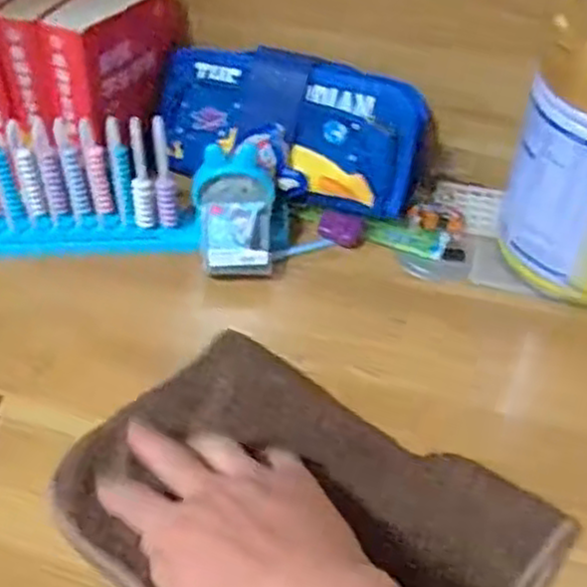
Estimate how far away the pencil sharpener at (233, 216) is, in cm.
54.8
